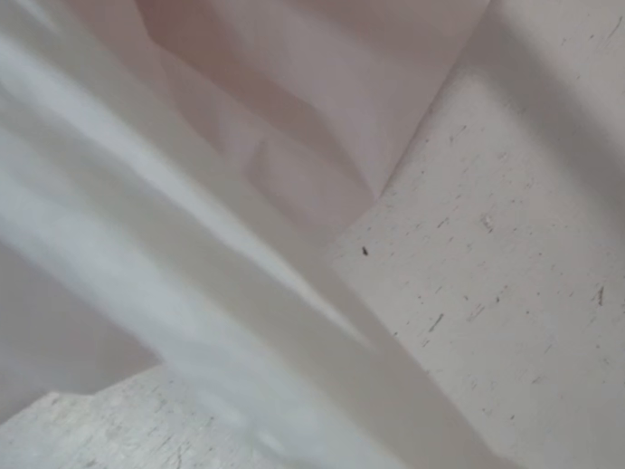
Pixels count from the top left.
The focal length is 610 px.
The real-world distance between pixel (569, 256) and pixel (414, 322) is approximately 5.4 cm.
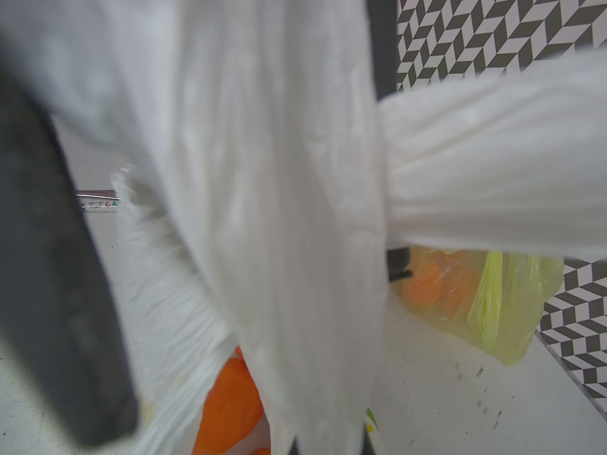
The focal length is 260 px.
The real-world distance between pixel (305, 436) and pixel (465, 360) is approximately 43.3 cm.
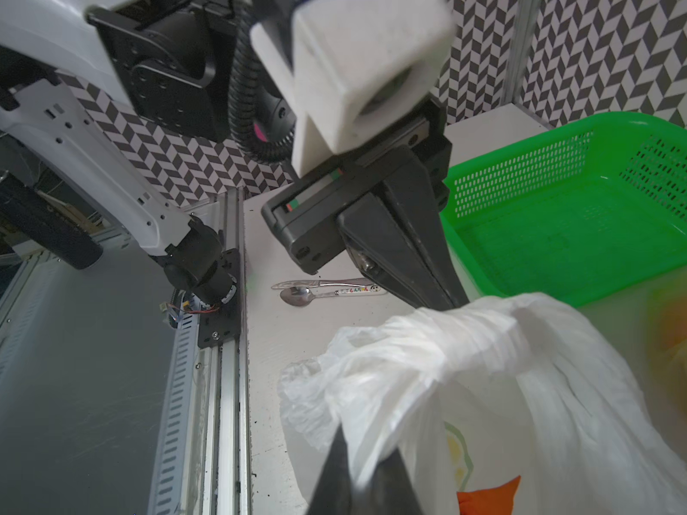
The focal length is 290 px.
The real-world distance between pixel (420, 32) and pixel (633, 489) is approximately 15.4 cm.
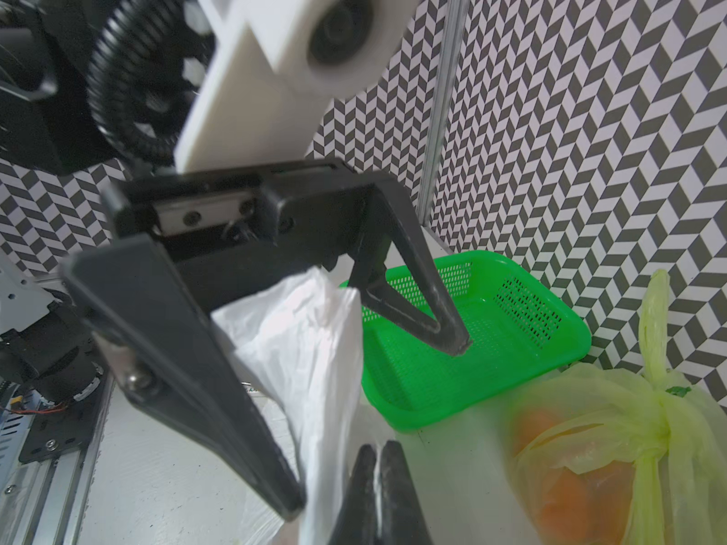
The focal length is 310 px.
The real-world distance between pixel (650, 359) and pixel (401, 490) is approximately 39.0 cm.
